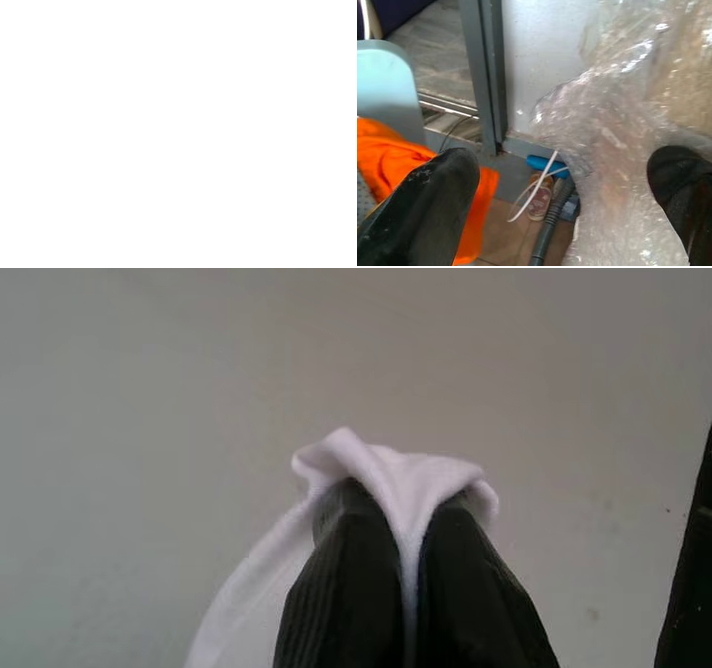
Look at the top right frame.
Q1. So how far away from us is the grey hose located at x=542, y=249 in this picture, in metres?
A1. Maybe 0.790m.

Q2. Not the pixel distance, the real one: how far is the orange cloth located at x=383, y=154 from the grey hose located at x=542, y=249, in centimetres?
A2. ~61.5cm

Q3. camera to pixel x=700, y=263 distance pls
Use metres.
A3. About 0.072m from the camera.

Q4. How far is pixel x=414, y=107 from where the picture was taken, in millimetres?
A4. Depth: 366mm.

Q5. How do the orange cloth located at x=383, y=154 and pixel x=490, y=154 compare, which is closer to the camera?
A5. The orange cloth located at x=383, y=154 is nearer.

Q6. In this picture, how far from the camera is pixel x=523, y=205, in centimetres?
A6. It's 88.9cm away.

